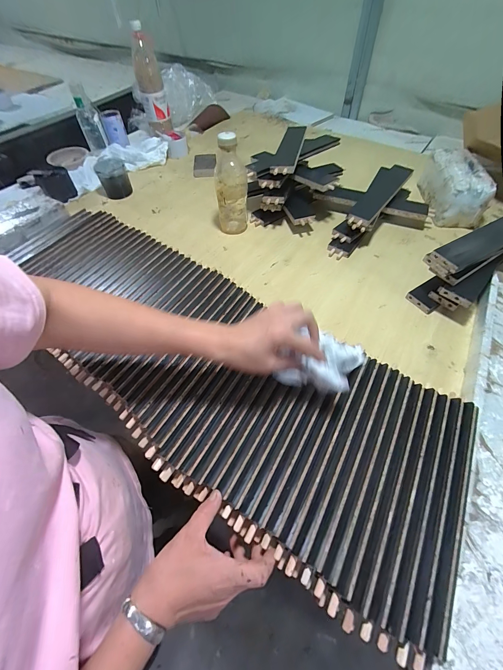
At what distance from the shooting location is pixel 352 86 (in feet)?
3.657

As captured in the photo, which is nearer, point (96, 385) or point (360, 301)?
point (96, 385)

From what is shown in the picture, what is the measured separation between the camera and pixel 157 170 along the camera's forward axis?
2.989 feet

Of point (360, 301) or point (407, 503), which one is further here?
point (360, 301)

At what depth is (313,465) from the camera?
1.197ft

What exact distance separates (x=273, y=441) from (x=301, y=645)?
0.994m

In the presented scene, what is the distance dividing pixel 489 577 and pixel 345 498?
0.162 metres

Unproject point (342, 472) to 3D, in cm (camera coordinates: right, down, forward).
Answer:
(11.6, 17.5, 35.8)

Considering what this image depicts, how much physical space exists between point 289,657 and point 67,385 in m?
1.393

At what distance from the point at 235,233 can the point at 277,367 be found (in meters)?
0.488

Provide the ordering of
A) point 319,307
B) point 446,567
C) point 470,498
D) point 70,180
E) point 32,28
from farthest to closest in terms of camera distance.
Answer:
point 32,28, point 70,180, point 319,307, point 470,498, point 446,567

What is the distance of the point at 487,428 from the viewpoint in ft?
1.295

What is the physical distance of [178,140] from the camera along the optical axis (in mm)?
938

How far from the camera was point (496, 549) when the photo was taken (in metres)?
0.318

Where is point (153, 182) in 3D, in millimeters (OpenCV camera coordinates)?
(-307, -481, 890)

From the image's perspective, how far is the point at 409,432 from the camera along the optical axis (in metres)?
0.383

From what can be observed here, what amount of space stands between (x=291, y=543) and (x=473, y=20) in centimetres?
195.6

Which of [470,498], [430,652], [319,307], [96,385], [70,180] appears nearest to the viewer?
[430,652]

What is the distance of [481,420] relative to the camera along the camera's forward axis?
0.399m

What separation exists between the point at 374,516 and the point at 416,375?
9.76 inches

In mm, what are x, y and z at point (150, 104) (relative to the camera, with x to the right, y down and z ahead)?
(-349, -797, 976)

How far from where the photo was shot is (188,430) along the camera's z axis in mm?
393

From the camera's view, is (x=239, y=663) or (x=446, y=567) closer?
(x=446, y=567)
